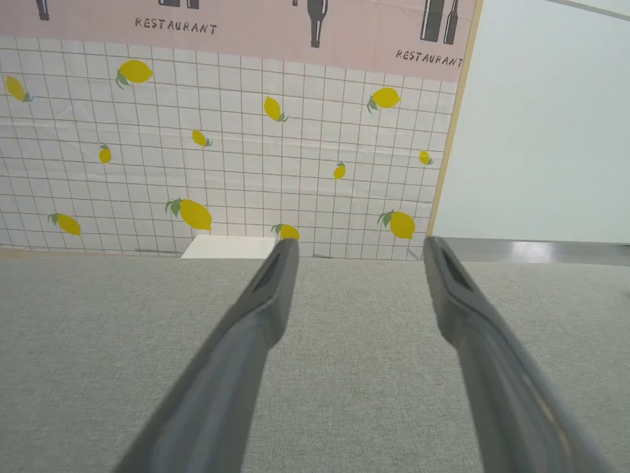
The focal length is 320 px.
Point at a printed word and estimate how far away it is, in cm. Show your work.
Location: (416, 56)
Edge pixels: (396, 53), (461, 62)
Span in the image = √((461 − 396)² + (62 − 53)²) = 66 px
Real span ≈ 16.9 cm
Depth = focal length × real span ÷ span in the image = 320 × 16.9 ÷ 66 = 81.9 cm
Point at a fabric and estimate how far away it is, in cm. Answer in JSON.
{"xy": [69, 336], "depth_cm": 27.5}
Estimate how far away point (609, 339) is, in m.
0.336
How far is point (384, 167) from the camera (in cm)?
89.6
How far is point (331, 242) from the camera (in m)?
0.979
